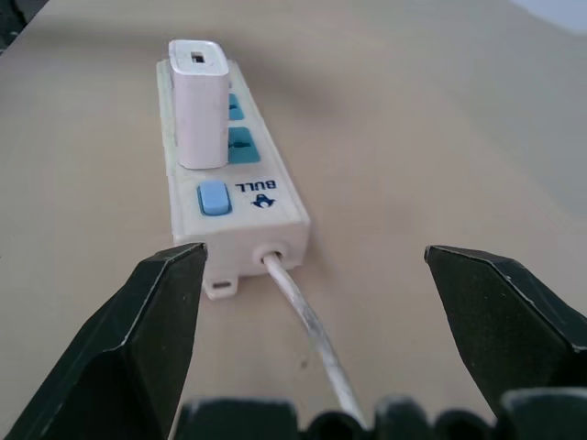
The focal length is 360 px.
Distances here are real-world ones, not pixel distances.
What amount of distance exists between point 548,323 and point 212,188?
5.34 inches

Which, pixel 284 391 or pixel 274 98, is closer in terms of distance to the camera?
pixel 284 391

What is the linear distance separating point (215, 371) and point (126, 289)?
0.292 feet

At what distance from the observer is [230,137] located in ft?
0.672

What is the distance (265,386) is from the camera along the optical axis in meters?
0.141

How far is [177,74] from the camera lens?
5.84 inches

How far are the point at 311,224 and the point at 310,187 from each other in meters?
0.034

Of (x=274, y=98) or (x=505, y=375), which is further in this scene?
(x=274, y=98)

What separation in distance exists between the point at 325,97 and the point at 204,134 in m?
0.200

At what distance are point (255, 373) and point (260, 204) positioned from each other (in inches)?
2.87

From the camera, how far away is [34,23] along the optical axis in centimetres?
36.1

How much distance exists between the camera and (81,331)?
61mm

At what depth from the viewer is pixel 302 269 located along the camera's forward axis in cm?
19.2

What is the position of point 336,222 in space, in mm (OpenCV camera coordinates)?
(28, 2, 219)

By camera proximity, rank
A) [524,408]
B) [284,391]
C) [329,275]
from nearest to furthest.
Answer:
1. [524,408]
2. [284,391]
3. [329,275]

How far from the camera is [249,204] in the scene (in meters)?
0.166

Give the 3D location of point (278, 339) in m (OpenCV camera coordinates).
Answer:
(-0.005, 0.053, 0.158)

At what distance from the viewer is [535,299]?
66 millimetres

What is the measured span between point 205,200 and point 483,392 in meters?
0.123

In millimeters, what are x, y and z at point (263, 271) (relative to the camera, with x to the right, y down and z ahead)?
(-12, 25, 173)

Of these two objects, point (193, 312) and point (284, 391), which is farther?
point (284, 391)

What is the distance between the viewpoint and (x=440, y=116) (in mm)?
350

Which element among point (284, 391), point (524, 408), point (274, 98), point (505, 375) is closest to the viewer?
point (524, 408)
